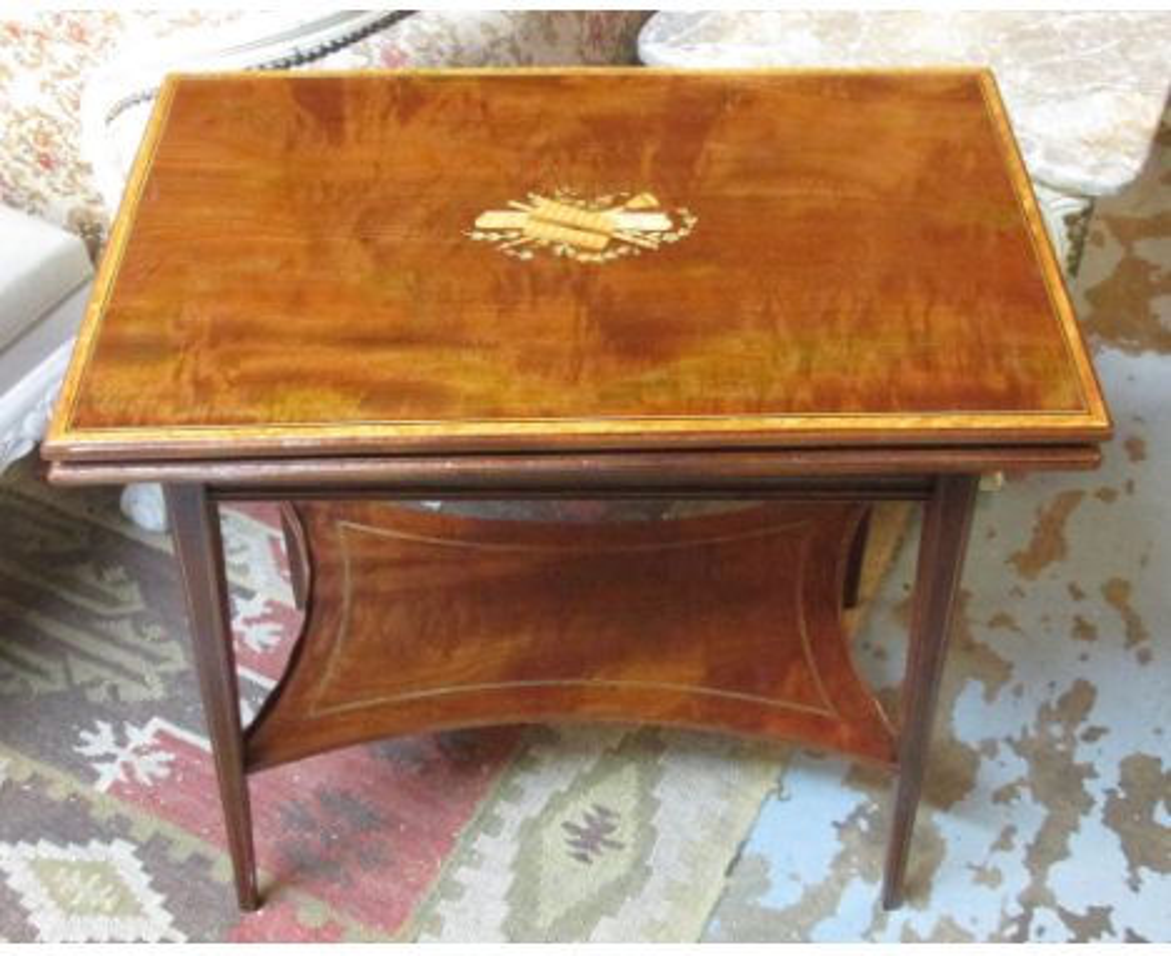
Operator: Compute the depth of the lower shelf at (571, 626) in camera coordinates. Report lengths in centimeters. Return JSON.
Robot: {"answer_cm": 183.7}
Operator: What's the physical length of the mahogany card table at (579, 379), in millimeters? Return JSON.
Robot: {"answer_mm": 740}
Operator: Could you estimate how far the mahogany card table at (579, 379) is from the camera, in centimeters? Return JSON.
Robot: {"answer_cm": 144.9}
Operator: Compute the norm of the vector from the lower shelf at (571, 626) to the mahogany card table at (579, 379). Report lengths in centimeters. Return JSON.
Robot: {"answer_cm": 43.3}
